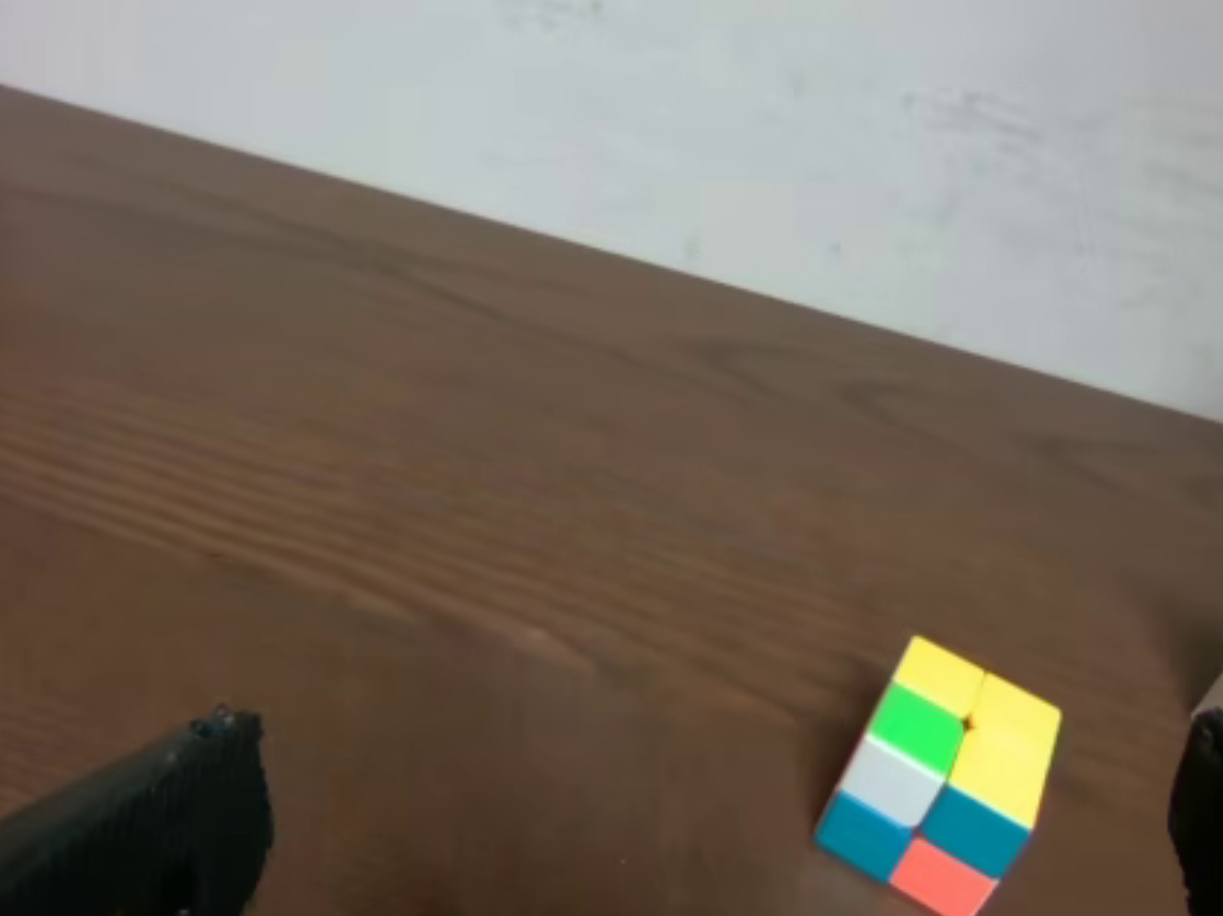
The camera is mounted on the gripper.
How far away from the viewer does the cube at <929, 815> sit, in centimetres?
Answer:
26.0 cm
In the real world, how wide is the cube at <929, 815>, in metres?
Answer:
0.049 m
